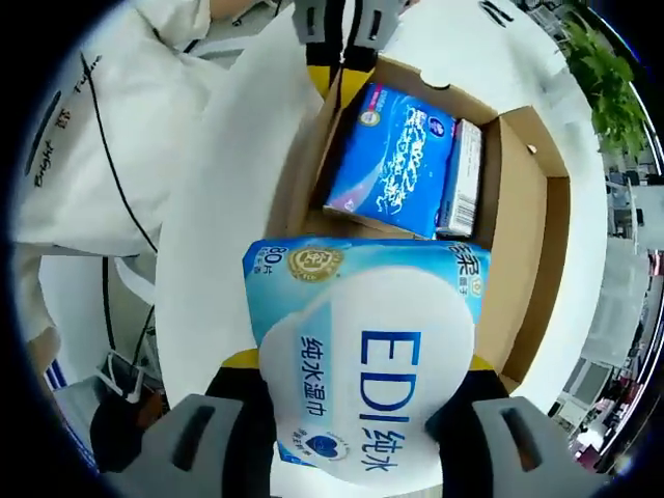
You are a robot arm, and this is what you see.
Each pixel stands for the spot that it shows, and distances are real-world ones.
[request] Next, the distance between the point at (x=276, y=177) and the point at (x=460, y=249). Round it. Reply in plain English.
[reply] The point at (x=276, y=177) and the point at (x=460, y=249) are 8 inches apart.
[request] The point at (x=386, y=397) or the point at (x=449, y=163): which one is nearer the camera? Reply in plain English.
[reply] Between the point at (x=386, y=397) and the point at (x=449, y=163), the one that comes first in depth is the point at (x=386, y=397).
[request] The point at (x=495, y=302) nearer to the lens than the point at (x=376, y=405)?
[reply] No.
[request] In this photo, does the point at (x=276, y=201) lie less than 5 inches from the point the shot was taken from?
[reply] No.
